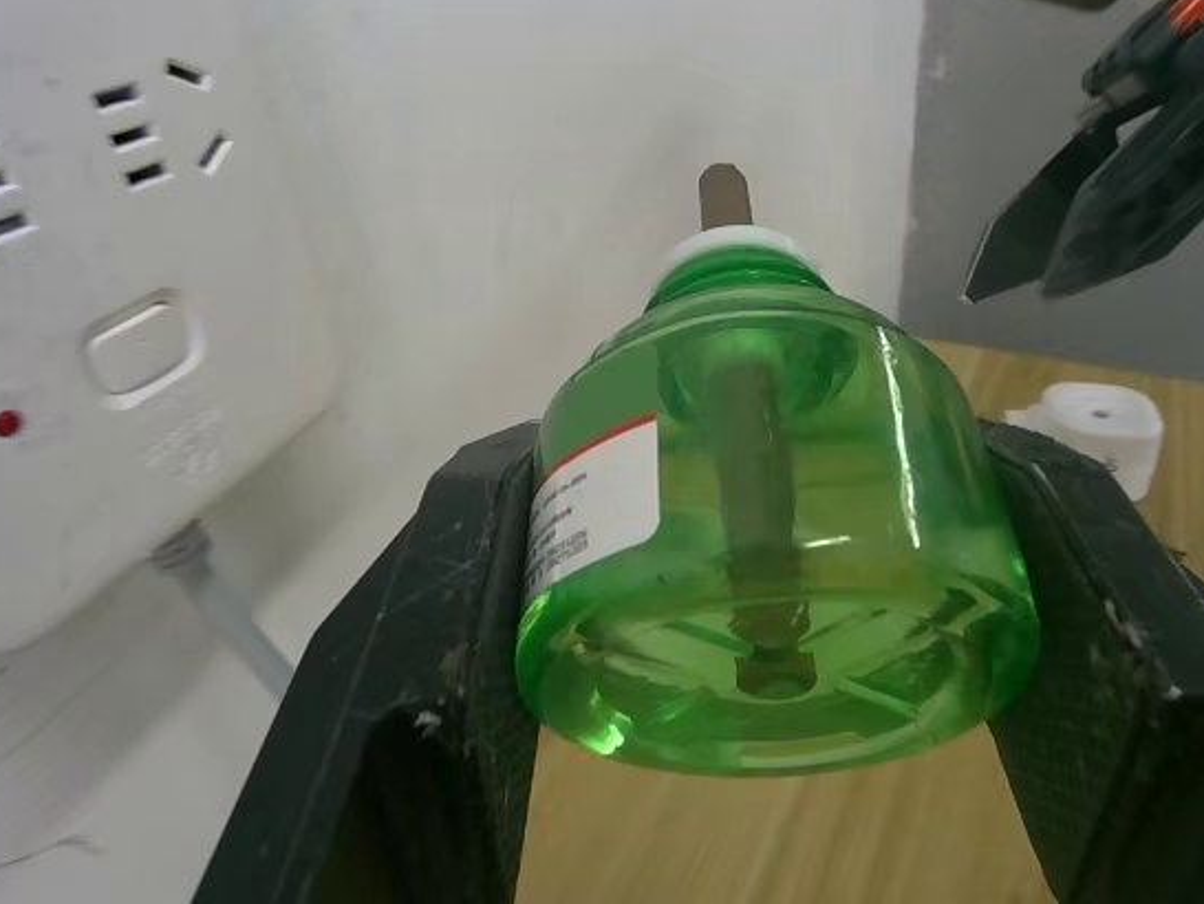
Operator: Is the green liquid bottle more than 8 cm in width?
Robot: no
Operator: Depth of the green liquid bottle from the viewer?
Robot: 6.2 cm, roughly.
